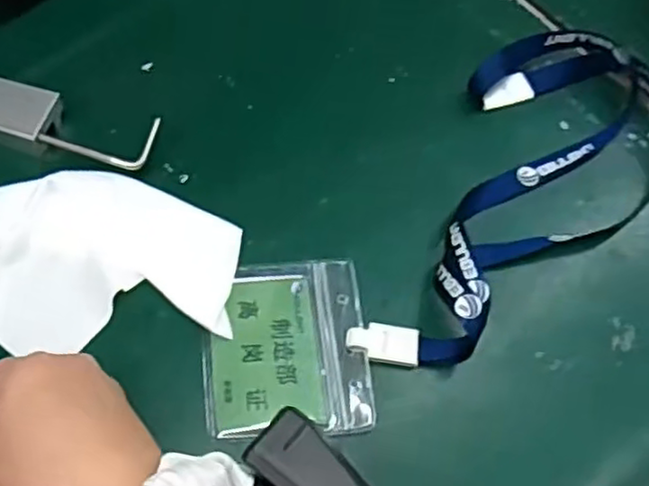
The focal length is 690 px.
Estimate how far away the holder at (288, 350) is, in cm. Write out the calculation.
Opposite edges: (332, 259), (332, 437)
Actual size ≈ 9.6 cm
Size in the image = 437 − 259 = 178 px
Depth = focal length × actual size ÷ size in the image = 690 × 9.6 ÷ 178 = 37.2 cm
